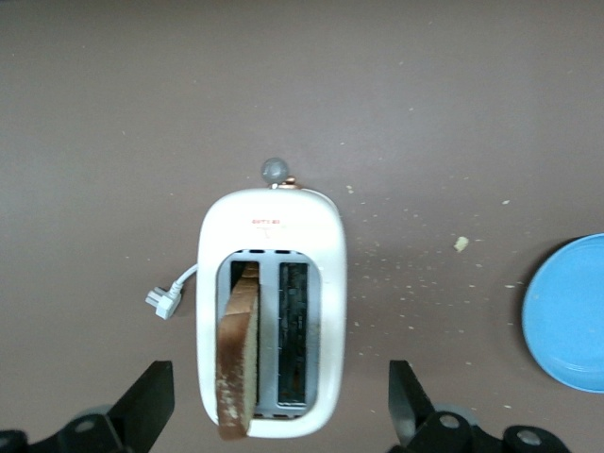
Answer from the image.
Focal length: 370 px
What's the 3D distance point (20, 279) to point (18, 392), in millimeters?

Roughly 157 millimeters

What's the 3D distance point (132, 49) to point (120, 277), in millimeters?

Roughly 290 millimeters

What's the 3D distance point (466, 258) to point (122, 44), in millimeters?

Roughly 507 millimeters

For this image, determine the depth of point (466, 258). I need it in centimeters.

Roughly 45.9 centimeters

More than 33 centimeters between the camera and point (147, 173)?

Yes

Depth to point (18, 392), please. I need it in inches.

Roughly 19.6 inches

